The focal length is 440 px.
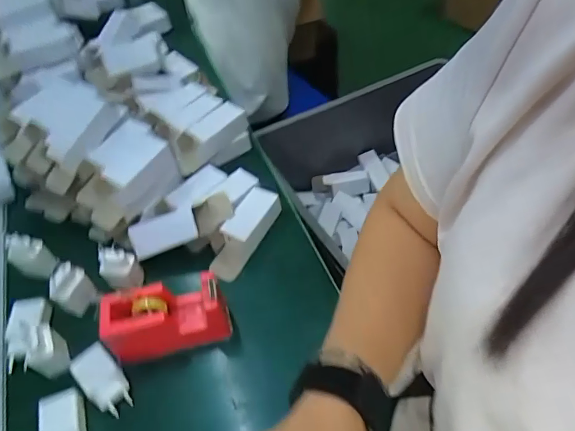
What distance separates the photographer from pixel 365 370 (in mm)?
261

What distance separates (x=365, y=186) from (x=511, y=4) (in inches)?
32.15

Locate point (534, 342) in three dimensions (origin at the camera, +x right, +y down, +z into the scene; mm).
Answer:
(98, 50, 172)

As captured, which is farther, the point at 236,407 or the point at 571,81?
the point at 236,407

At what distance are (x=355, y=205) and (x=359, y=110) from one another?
0.217m

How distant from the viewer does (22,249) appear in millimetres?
564

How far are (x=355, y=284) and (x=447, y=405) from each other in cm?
10.6

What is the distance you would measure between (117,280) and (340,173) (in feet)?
2.037

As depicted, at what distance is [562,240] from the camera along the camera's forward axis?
0.164 metres

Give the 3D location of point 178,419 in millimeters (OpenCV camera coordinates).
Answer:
(-117, 219, 473)

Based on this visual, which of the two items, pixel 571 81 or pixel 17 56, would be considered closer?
pixel 571 81

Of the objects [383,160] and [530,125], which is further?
[383,160]

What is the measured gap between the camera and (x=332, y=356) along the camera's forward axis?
0.272m

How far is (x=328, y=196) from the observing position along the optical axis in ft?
3.470

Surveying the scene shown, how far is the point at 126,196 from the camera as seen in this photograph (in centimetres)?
59.7

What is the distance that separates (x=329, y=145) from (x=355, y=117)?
0.091 metres

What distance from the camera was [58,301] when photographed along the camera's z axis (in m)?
0.541

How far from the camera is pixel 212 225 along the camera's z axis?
59.2 cm

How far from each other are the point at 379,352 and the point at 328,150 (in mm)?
814

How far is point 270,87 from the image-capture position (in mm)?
1163

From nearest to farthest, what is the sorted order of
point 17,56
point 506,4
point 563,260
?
1. point 563,260
2. point 506,4
3. point 17,56

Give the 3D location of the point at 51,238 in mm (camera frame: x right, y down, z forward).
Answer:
(-355, 34, 669)

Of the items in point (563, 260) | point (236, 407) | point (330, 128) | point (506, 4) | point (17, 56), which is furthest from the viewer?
point (330, 128)
